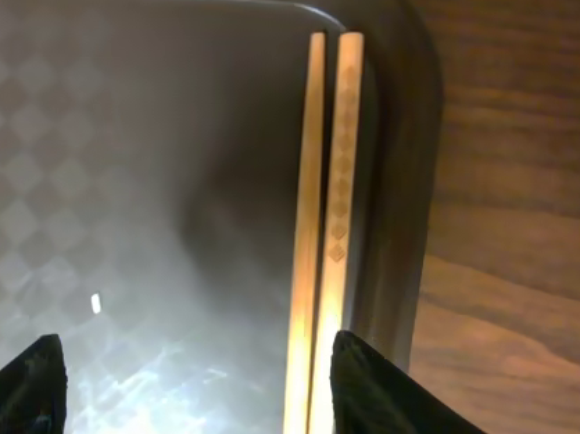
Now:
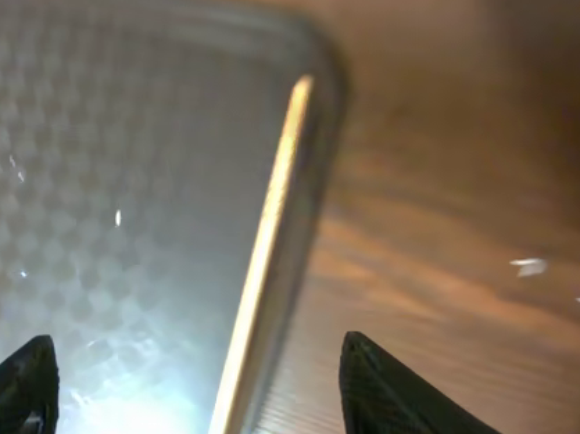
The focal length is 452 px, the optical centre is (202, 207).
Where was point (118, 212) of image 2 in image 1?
[93, 294]
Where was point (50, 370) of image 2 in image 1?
on the gripper
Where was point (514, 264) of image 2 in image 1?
out of view
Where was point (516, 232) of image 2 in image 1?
out of view
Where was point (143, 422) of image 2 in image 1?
out of view
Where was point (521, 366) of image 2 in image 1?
out of view
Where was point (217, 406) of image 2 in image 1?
out of view
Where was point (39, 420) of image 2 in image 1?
on the gripper
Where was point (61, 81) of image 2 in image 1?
out of view
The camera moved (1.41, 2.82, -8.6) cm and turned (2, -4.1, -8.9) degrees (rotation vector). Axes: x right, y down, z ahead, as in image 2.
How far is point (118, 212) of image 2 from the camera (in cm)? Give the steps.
In image 1: (93, 294)
Lens distortion: small
With the camera's turn undone = (93, 294) rotated by (-2, 4.1, 8.9) degrees = (113, 294)
Disparity in y = 294 − 212 = 82 px
Pixels from centre = 294 − 207 = 87 px
Depth = (focal length × move down − pixels from centre × move ahead) ÷ disparity = (452 × 2.82 − 87 × (-8.6)) ÷ 82 = (1274.64 − (-748.2)) ÷ 82 = 2022.84 ÷ 82 = 24.7 cm
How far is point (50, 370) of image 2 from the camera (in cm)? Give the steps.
In image 1: it moves with the camera, so can't triangulate
Depth ≈ 9.5 cm
